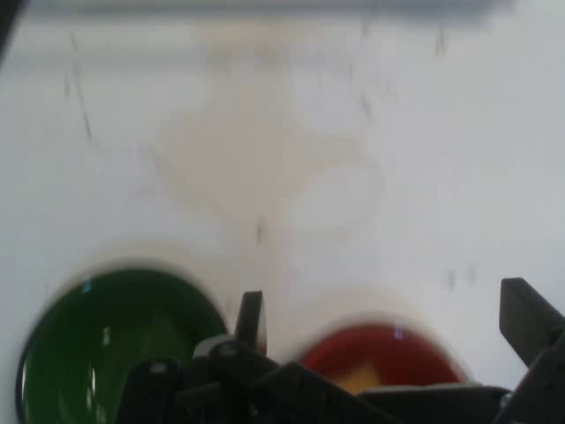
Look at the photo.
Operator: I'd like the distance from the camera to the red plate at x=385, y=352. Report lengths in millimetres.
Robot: 437 mm.
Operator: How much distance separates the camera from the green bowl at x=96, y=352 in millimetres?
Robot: 428 mm.
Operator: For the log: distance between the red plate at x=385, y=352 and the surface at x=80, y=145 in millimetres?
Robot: 324 mm.
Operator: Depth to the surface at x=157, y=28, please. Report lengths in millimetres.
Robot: 538 mm.
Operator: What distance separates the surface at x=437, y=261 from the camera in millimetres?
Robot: 467 mm.
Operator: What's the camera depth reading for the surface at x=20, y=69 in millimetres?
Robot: 514 mm.
